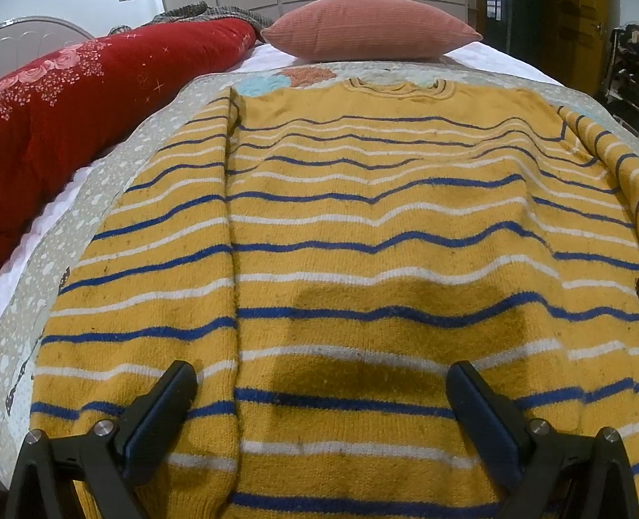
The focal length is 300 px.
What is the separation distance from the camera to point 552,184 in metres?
0.16

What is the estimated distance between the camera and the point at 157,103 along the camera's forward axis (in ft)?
1.32

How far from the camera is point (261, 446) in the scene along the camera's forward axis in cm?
7.7

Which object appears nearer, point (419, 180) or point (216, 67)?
point (419, 180)

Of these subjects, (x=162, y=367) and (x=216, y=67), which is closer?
(x=162, y=367)

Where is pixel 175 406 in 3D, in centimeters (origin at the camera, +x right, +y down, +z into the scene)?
(-4.8, 4.8, 8.0)

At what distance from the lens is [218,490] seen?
66mm

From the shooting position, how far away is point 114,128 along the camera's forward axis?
345 millimetres

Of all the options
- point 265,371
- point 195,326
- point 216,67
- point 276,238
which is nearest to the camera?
point 265,371

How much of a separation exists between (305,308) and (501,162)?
5.68 inches

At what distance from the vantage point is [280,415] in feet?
0.27

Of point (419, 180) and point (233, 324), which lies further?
point (419, 180)

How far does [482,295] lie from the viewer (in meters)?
0.10

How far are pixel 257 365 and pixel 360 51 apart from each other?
0.58 metres

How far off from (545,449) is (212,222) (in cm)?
17.1

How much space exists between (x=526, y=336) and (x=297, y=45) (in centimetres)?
58.5

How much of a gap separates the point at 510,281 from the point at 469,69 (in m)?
0.54

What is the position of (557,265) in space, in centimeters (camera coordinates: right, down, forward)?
(12.2, 0.1, 11.5)

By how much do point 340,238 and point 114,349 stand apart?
4.84 inches

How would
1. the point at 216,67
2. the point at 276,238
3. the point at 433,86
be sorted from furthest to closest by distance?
1. the point at 216,67
2. the point at 433,86
3. the point at 276,238

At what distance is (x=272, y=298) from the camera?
12.3 centimetres

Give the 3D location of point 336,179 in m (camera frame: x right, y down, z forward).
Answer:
(0.011, -0.052, 0.184)

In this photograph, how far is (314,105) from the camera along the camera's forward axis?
293 mm
